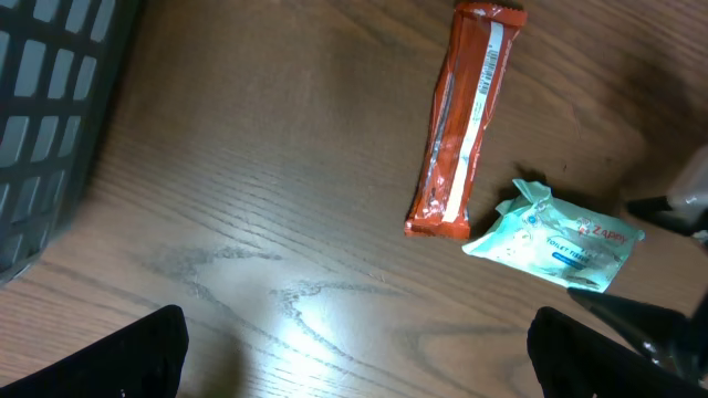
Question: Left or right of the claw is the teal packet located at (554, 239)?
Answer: right

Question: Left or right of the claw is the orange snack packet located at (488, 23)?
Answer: right

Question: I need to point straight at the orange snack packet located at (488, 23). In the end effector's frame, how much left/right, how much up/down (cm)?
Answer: right: 9.4 centimeters, up: 7.3 centimeters

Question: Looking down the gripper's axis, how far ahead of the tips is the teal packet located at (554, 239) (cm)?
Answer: 16.8 centimeters

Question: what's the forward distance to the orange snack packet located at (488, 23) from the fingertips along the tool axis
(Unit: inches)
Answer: 8.3 inches

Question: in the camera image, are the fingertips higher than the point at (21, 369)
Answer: yes

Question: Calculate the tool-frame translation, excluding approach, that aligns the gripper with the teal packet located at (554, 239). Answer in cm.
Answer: right: 15.6 centimeters, down: 7.9 centimeters

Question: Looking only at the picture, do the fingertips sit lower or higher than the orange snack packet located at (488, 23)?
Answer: lower

